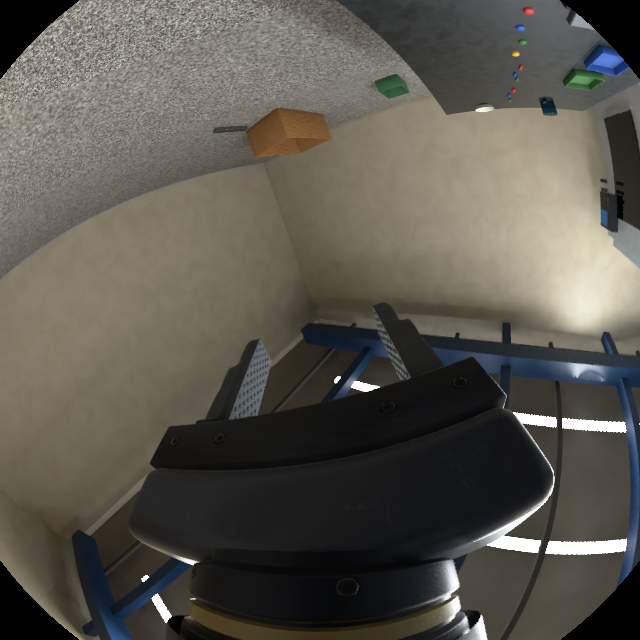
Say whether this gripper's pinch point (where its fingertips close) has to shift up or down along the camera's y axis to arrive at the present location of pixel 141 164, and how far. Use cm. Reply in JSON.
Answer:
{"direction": "up", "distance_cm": 193.1}

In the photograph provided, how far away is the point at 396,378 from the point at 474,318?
1940 millimetres

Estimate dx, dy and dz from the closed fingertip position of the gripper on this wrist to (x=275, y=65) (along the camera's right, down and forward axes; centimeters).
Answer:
(-37.6, -216.5, 103.9)

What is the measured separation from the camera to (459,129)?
239.5 cm

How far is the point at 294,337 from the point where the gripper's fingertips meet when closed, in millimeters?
6067

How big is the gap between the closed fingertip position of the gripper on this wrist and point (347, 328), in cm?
477.4

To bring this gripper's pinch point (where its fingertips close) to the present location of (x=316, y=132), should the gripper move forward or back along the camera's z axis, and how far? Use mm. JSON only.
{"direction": "forward", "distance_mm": 2502}

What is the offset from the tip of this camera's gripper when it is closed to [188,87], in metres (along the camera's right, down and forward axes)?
(-1.046, -1.861, 0.907)

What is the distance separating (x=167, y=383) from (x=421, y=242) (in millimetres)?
5282

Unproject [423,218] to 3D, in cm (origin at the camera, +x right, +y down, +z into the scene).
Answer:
(178.5, -175.0, 364.7)

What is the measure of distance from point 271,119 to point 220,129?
2.116ft

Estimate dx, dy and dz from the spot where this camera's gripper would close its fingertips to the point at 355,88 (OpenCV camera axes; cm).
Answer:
(43.8, -286.5, 182.0)

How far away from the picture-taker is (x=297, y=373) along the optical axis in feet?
16.942

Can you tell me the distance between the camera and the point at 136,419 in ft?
10.468

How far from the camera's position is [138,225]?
3057 millimetres

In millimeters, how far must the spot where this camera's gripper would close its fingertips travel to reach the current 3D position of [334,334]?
4709

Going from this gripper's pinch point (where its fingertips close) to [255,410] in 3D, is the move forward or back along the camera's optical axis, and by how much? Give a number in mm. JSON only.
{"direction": "back", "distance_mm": 40}

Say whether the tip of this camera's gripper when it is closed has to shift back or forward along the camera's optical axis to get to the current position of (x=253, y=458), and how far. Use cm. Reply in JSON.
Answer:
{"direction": "back", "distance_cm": 10.1}

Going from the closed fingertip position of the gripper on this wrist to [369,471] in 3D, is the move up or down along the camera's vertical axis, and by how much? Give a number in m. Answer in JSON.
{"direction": "down", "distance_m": 0.021}

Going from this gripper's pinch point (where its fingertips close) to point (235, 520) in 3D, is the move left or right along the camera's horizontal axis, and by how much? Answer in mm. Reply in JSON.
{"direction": "left", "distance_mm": 18}
